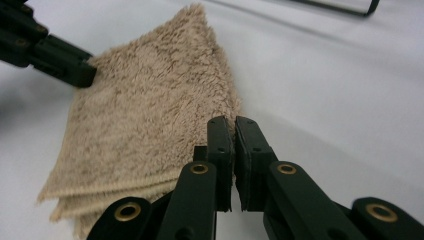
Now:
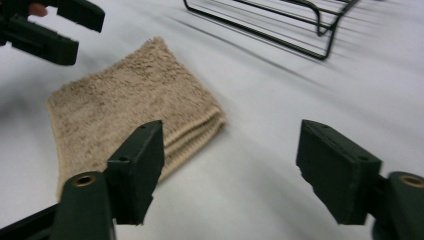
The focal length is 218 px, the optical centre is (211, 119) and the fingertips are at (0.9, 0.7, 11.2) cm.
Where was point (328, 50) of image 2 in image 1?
[374, 3]
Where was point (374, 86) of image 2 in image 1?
out of view
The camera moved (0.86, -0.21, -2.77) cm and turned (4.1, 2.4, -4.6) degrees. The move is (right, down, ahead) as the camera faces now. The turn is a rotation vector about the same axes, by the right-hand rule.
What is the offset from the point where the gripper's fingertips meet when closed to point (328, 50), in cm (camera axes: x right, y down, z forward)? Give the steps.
In image 1: (374, 3)
Lens distortion: small
With the camera's turn undone = (374, 3) rotated by (-4.1, -2.4, 4.6) degrees = (363, 37)
Disparity in x = 363 - 328 = 35 px
Pixels from centre = 363 - 211 = 152 px
Depth = (focal length · move right - pixels from centre · move ahead) / disparity = (218 · 0.86 - 152 · (-2.77)) / 35 = (187.48 - (-421.04)) / 35 = 608.52 / 35 = 17.4 cm
Right of the camera = (x - centre x) · depth / focal length = (328 - 211) · 17.4 / 218 = 9.3 cm
Down from the camera = (y - centre y) · depth / focal length = (50 - 119) · 17.4 / 218 = -5.5 cm
From the fingertips = (right, down, depth) - fingertips = (9.3, -5.5, 17.4) - (0.9, 0.7, 11.2) = (8.4, -6.2, 6.2) cm
If I closed now, would that point be between the fingertips? no
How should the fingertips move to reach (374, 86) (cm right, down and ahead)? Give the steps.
In image 1: out of view, so can't triangulate
Depth ≈ 16.5 cm
Right of the camera ≈ 12.5 cm
Down from the camera ≈ -2.5 cm
From the fingertips = (right, down, depth) - fingertips = (12.5, -2.5, 16.5) - (0.9, 0.7, 11.2) = (11.6, -3.2, 5.3) cm
If I closed now, would that point be between the fingertips? no
